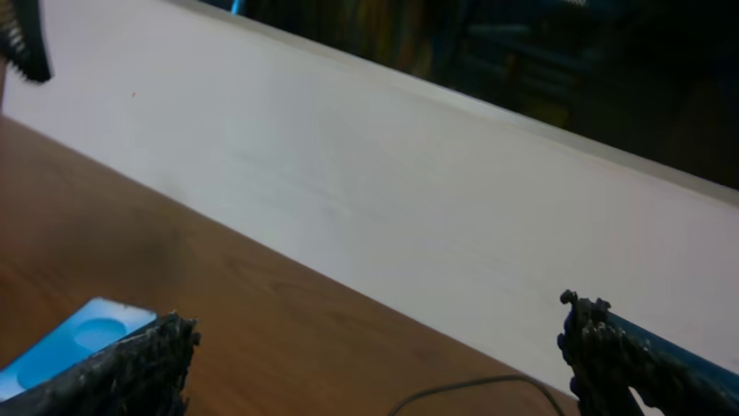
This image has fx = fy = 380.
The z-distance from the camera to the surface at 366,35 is seventy-one centimetres.
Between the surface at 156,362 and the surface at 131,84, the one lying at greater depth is the surface at 131,84.
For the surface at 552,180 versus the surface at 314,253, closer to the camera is the surface at 552,180.
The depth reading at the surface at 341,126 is sixty-four centimetres.
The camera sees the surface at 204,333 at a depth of forty-three centimetres.
